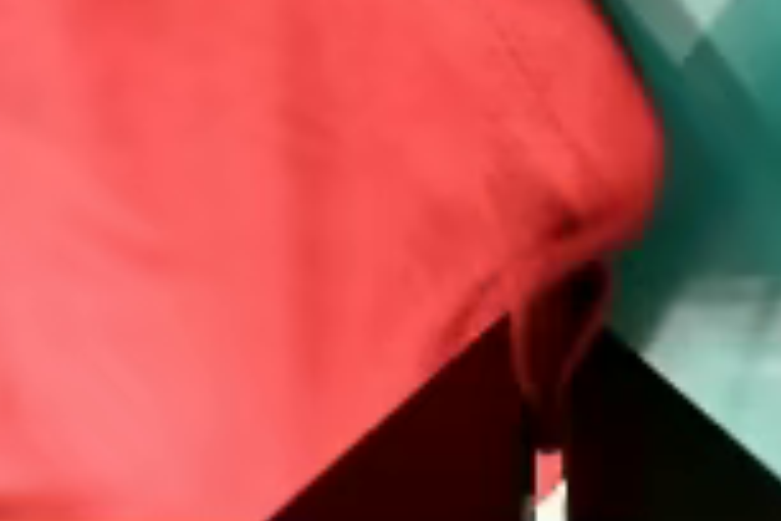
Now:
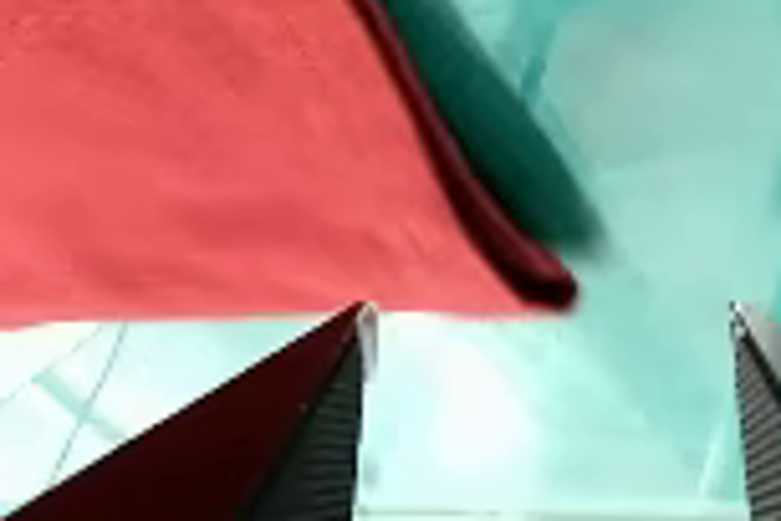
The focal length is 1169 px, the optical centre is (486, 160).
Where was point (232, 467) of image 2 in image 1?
on the gripper
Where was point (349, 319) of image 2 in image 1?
on the gripper
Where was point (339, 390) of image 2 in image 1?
on the gripper
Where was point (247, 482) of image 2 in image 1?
on the gripper
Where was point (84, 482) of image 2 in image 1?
on the gripper
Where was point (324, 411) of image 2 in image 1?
on the gripper
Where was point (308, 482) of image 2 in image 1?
on the gripper
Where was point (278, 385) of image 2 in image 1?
on the gripper
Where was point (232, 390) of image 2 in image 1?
on the gripper
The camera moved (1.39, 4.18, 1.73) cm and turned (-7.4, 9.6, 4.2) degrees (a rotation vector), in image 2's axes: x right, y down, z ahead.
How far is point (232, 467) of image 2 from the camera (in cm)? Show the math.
In image 1: it moves with the camera, so can't triangulate
Depth by eye ≈ 11.4 cm
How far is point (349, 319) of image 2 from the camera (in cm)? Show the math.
In image 1: it moves with the camera, so can't triangulate
Depth by eye ≈ 15.9 cm
